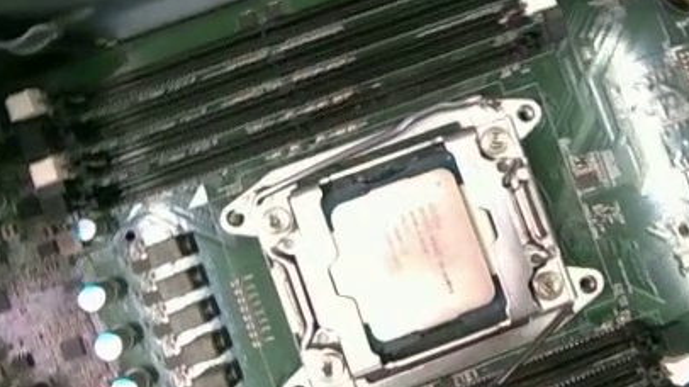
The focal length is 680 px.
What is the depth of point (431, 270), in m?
0.199
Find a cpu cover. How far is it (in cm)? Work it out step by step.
Position in the image: (302, 279)
Opposite edges: (283, 300), (542, 204)
Size in pixels = √((542 − 283)² + (300 − 204)²) = 276 px
Physical size ≈ 8.3 cm
Depth = focal length × physical size / size in pixels = 680 × 8.3 / 276 = 20.4 cm
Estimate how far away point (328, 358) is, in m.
0.198
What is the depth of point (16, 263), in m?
0.202
